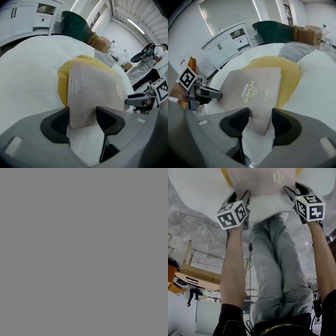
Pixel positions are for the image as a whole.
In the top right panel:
Assess if the spot at (301,100) is at a larger distance from the camera than the yellow cushion at pixel (289,77). True or false? False.
I'm trying to figure out if the spot at (295,81) or the spot at (218,96) is closer to the camera. Which? The spot at (295,81).
distance from camera to the spot at (230,63)? Give it in inches. A rough figure will do. 20in.
quick q: the spot at (305,82) under 2in from the cam? True or false? False.
How far away does the spot at (287,51) sit from the point where this was shot? Give it in inches. A rough figure will do. 10in.
